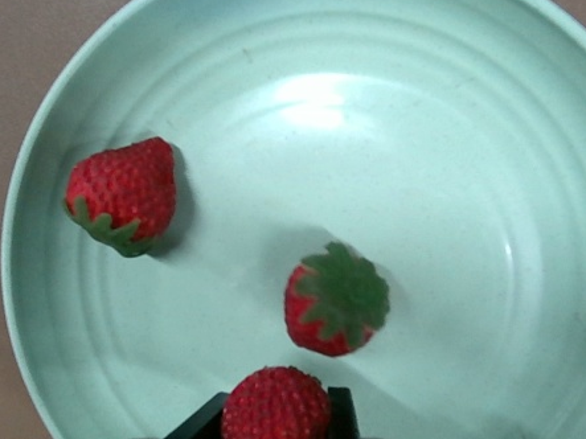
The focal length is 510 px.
- What's the camera's distance to the small red strawberry at pixel (275, 430)? (Unit: cm) No need to be exact.
- Looks like 13cm.
- Checking: how far is pixel (423, 152) from my camera right now? (Unit: cm) No need to be exact.
- 15cm, roughly.
- How much distance separates the camera from pixel (552, 249)? (Unit: cm) No need to be exact.
- 15cm or so.
- how far away is pixel (361, 48) from the small red strawberry at pixel (275, 430)
(Unit: cm) No need to be exact.
- 11cm
- I want to know how far pixel (15, 393) is from the camera. (Unit: cm) No need to be exact.
- Close to 20cm.
- Depth estimate for pixel (361, 48), please. (Unit: cm) No need to be exact.
- Around 15cm.
- Work out how far pixel (17, 288) is from the camera's viewpoint. (Unit: cm) No need to be exact.
- I'd say 16cm.
- Give the depth of pixel (150, 407) relative to the camera. (Unit: cm) No need to be exact.
- Pixel (150, 407) sits about 18cm away.
